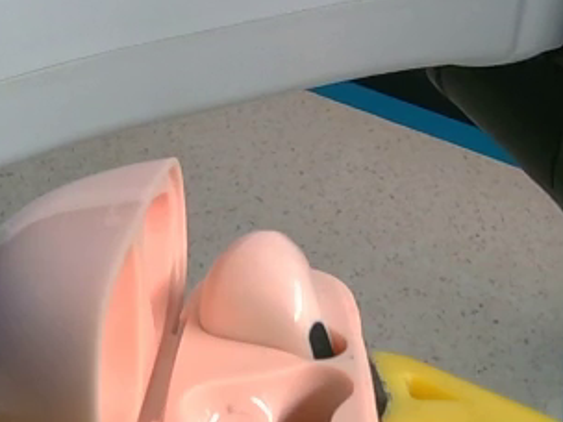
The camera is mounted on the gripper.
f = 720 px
Prompt: Could you tell me the width of the pale pink earbud?
A. 2.5 cm
B. 1.2 cm
Response: B. 1.2 cm

Prompt: how far away is the pink charging case from the camera in this shot
A. 2.8 cm
B. 1.4 cm
C. 0.7 cm
D. 5.4 cm
Response: D. 5.4 cm

Prompt: distance from the pale pink earbud at pixel (260, 300) to the pink charging case at pixel (102, 384)?
A. 2.6 cm
B. 3.9 cm
Response: A. 2.6 cm

Prompt: For the lid and the pale pink earbud, which is farther from the camera?
A. the pale pink earbud
B. the lid
Response: A. the pale pink earbud

